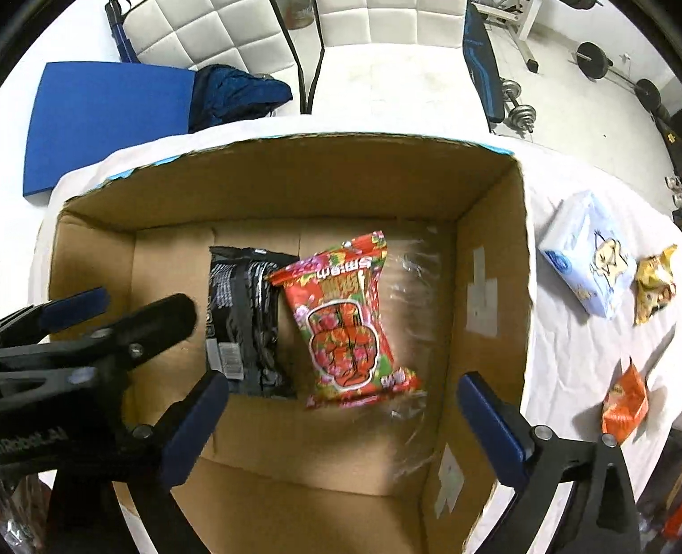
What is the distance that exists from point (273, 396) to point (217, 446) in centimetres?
9.4

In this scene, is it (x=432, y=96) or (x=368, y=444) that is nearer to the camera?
(x=368, y=444)

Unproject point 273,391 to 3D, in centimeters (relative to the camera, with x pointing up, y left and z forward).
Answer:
(-8.4, 5.0, 18.7)

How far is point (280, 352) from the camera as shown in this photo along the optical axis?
0.657 ft

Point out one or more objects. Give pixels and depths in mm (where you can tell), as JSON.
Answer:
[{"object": "red flowered snack packet", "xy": [343, 321], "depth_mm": 165}, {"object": "white cloth", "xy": [567, 347], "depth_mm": 172}, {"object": "blue mat", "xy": [106, 120]}, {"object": "open cardboard box", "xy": [491, 240], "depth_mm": 124}, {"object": "pale blue packet", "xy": [585, 262]}, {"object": "yellow packet", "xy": [654, 283]}]

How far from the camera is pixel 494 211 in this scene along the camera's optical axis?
4.70 inches

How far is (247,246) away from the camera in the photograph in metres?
0.212

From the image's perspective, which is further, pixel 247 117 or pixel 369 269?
pixel 247 117

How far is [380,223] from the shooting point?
198 mm

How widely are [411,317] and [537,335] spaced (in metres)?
0.111

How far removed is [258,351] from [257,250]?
0.076m

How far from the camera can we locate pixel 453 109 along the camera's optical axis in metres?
0.505

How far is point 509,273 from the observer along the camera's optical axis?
10.4 cm

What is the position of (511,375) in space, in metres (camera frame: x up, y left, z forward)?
(-0.040, -0.071, 0.094)

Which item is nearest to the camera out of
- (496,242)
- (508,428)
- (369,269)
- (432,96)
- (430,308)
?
(508,428)

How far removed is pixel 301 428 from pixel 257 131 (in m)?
0.264

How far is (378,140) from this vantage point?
3.91 inches

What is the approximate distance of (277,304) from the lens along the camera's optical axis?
199 mm
